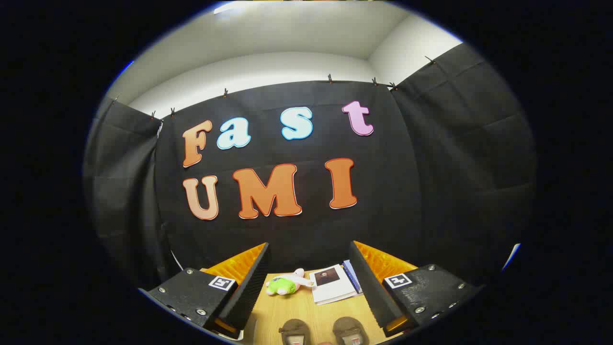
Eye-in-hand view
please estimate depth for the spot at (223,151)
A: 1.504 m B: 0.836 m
B
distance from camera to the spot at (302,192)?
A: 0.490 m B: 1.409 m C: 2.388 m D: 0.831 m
D
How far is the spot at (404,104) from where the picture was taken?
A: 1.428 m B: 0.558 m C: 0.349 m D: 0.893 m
D
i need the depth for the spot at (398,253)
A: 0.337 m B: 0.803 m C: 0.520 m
B
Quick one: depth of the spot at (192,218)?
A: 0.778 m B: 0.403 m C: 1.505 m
A
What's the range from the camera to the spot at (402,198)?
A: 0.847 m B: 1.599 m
A
